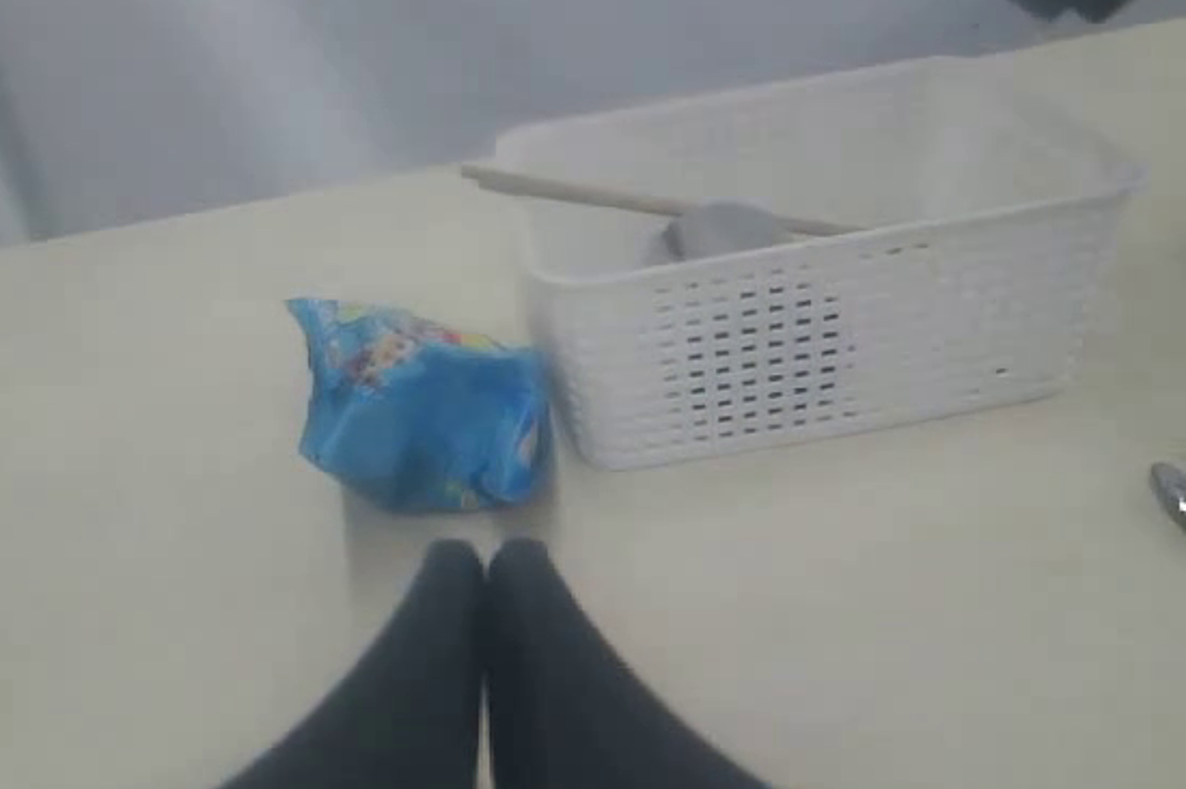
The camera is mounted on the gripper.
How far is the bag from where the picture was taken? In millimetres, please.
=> 371 mm
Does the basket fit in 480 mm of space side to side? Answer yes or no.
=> yes
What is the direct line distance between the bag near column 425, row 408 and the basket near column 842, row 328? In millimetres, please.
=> 156 mm
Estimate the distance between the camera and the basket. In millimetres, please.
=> 391 mm
